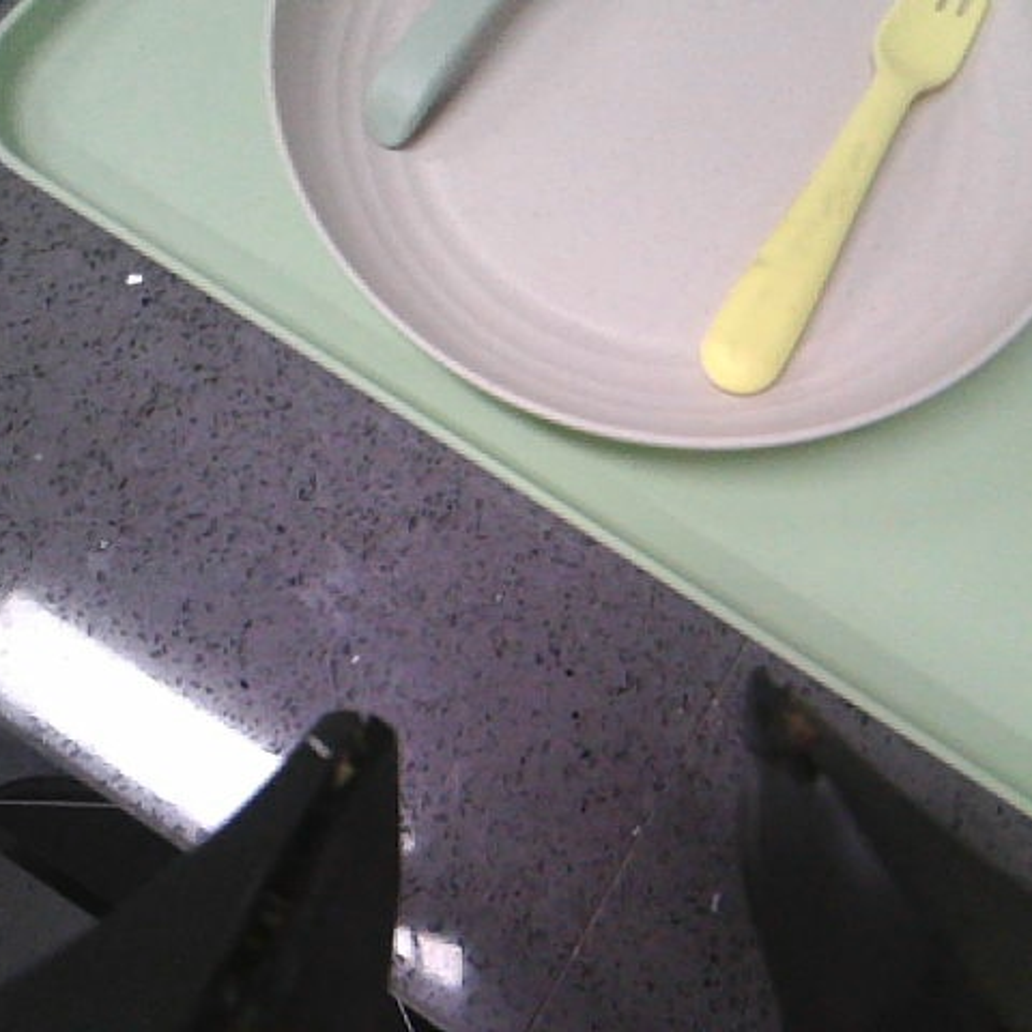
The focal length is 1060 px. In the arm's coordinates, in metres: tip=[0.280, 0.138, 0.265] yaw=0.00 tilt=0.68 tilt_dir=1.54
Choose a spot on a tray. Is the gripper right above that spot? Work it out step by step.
Tray: at (1002, 564)
Going straight down, the gripper lands at: (552, 813)
Gap right in the picture ≈ 0.118 m
Gap up in the picture ≈ 0.061 m
Picture right, in the arm's axes = (cos(yaw), sin(yaw)) = (cos(0.00), sin(0.00)) = (1.000, 0.000)
Picture up, in the arm's axes = (-sin(yaw), cos(yaw)) = (0.000, 1.000)
Move = gap right * picture right + gap up * picture up = 0.118 * (1.000, 0.000) + 0.061 * (0.000, 1.000) = (0.118, 0.061) m
Target = tip + move = (0.280, 0.138) + (0.118, 0.061) = (0.398, 0.199) m
Distance to move = sqrt(0.118^2 + 0.061^2) = 0.133 m
Lined up (within 0.02 m)? 0.133 >= 0.02, so no
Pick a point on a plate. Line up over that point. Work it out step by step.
Plate: at (557, 237)
Going straight down, the gripper lands at: (552, 813)
Gap right in the picture ≈ 0.004 m
Gap up in the picture ≈ 0.152 m
Picture right, in the arm's axes = (cos(yaw), sin(yaw)) = (cos(0.00), sin(0.00)) = (1.000, 0.000)
Picture up, in the arm's axes = (-sin(yaw), cos(yaw)) = (0.000, 1.000)
Move = gap right * picture right + gap up * picture up = 0.004 * (1.000, 0.000) + 0.152 * (0.000, 1.000) = (0.004, 0.152) m
Target = tip + move = (0.280, 0.138) + (0.004, 0.152) = (0.284, 0.290) m
Distance to move = sqrt(0.004^2 + 0.152^2) = 0.152 m
Lined up already (within 0.02 m)? 0.152 >= 0.02, so no
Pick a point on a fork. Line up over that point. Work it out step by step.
Fork: at (925, 37)
Going straight down, the gripper lands at: (552, 813)
Gap right in the picture ≈ 0.112 m
Gap up in the picture ≈ 0.215 m
Picture right, in the arm's axes = (cos(yaw), sin(yaw)) = (cos(0.00), sin(0.00)) = (1.000, 0.000)
Picture up, in the arm's axes = (-sin(yaw), cos(yaw)) = (0.000, 1.000)
Move = gap right * picture right + gap up * picture up = 0.112 * (1.000, 0.000) + 0.215 * (0.000, 1.000) = (0.112, 0.215) m
Target = tip + move = (0.280, 0.138) + (0.112, 0.215) = (0.392, 0.353) m
Distance to move = sqrt(0.112^2 + 0.215^2) = 0.242 m
Lined up already (within 0.02 m)? 0.242 >= 0.02, so no
